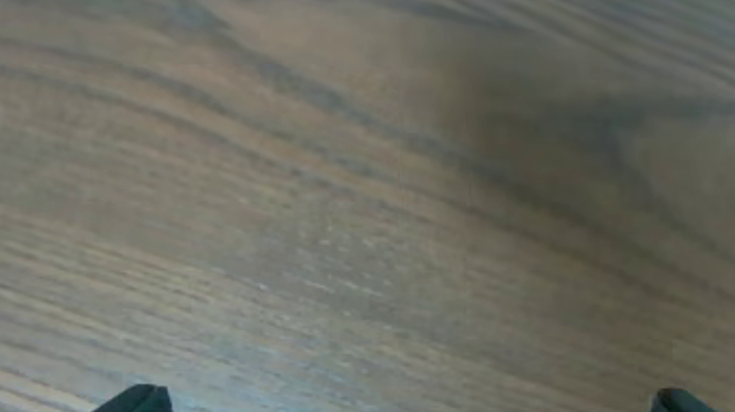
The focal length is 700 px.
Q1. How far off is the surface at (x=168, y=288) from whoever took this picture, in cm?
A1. 29.3

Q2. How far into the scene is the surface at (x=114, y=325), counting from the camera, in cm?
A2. 29.0

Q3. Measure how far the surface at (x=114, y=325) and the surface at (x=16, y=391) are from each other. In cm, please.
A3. 4.5

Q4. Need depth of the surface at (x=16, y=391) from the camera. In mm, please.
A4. 285

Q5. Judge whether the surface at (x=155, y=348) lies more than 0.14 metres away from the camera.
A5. yes

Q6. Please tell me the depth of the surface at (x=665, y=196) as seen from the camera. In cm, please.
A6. 29.9

